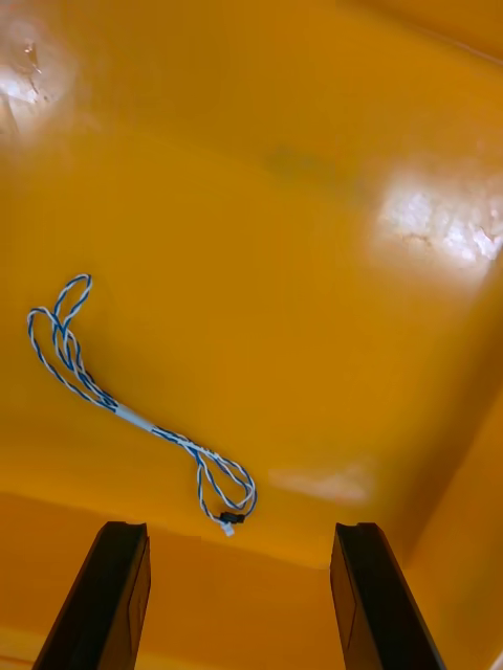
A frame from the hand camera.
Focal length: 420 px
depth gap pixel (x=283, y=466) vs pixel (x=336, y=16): 5.9 cm
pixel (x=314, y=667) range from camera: 19.1 cm
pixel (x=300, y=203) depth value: 18.1 cm
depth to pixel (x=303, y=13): 16.0 cm
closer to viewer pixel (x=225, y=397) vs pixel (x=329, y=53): pixel (x=329, y=53)
